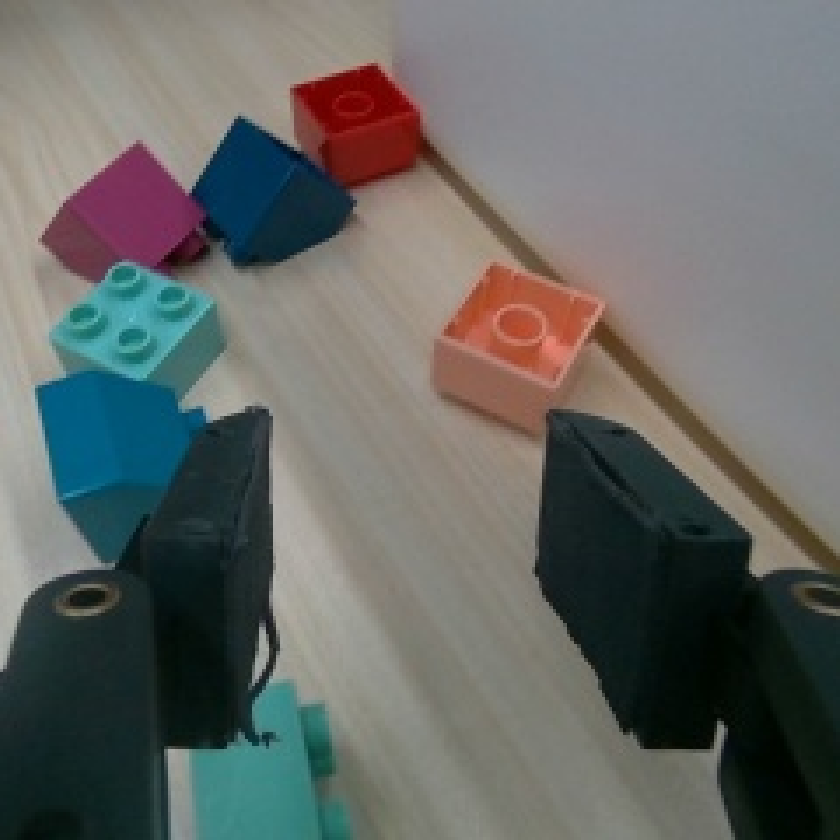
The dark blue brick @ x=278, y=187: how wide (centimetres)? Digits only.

4.0

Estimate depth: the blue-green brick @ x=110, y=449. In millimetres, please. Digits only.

158

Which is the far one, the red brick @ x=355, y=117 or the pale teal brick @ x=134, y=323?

red brick

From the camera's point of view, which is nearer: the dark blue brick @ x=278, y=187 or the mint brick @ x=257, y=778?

mint brick

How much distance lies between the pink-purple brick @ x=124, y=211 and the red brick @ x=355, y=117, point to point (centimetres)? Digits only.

8.0

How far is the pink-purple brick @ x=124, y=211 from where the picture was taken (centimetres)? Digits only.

21.3

